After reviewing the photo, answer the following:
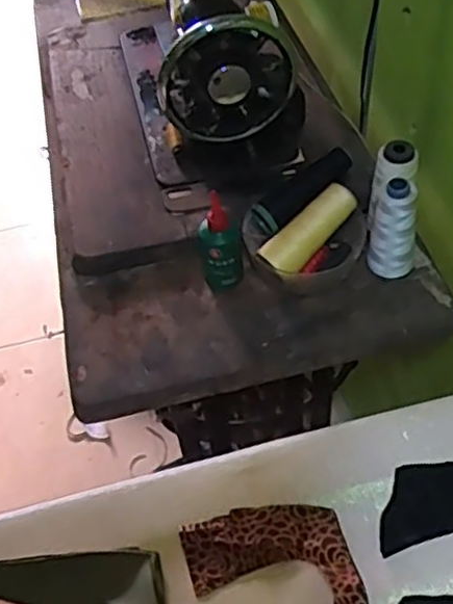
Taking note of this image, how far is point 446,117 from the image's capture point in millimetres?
758

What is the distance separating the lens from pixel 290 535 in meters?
0.57

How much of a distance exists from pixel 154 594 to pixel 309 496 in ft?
0.47

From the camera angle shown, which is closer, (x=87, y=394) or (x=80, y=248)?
(x=87, y=394)

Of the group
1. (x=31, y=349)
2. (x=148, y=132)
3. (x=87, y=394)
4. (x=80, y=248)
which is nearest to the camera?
(x=87, y=394)

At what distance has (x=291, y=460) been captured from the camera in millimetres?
608

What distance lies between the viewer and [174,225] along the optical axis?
79.0cm

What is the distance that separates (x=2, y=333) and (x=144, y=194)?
104.7cm

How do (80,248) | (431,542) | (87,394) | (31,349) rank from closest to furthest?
(431,542) → (87,394) → (80,248) → (31,349)

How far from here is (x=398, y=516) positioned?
1.906ft

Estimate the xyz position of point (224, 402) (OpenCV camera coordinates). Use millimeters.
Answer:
(-3, 154, 1107)

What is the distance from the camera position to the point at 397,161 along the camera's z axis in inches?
27.45

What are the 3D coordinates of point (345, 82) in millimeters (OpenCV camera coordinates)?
(203, -376, 1196)

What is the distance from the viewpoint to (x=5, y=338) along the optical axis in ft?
5.71

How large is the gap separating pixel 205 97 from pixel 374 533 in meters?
0.43

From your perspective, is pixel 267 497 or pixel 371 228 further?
pixel 371 228

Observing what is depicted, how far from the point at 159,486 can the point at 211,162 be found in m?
0.39

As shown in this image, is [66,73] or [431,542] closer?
[431,542]

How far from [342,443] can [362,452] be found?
0.062ft

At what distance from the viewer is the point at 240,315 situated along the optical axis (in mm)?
734

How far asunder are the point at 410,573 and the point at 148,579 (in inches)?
7.83

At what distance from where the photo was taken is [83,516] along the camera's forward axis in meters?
0.60

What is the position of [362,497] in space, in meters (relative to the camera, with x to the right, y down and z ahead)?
(0.110, 0.157, 0.590)
